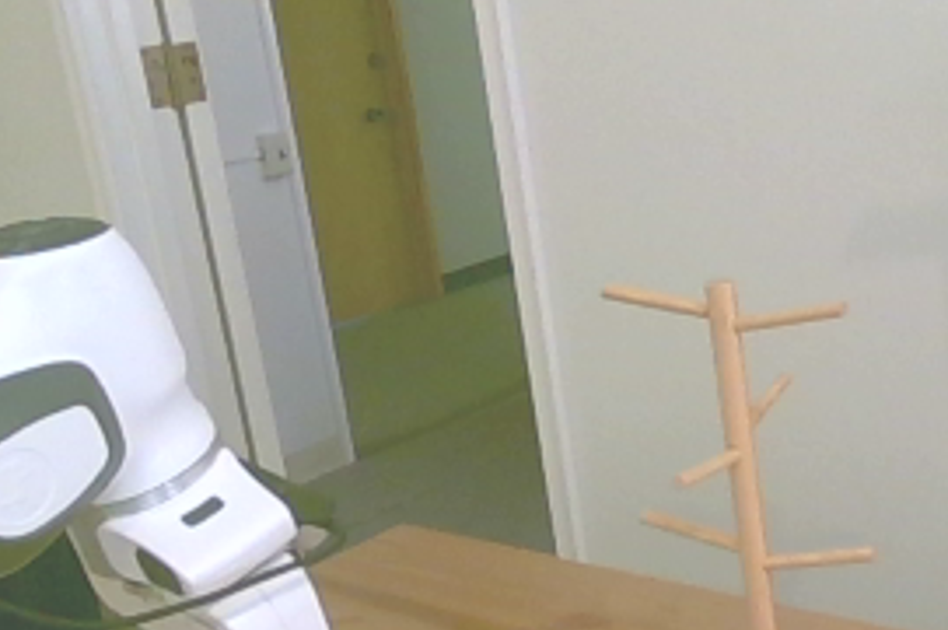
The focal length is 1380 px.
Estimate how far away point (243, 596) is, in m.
0.669
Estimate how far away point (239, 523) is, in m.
0.675
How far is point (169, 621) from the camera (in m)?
0.742
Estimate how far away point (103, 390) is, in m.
0.630
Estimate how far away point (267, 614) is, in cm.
67.2
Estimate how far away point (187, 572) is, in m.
0.653
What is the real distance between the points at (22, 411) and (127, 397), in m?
0.065
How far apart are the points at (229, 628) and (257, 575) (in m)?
0.029
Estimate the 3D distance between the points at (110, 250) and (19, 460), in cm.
11.1
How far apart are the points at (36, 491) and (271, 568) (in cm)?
12.4
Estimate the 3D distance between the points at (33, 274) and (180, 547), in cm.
14.5
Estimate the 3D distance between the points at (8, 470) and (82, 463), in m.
0.034
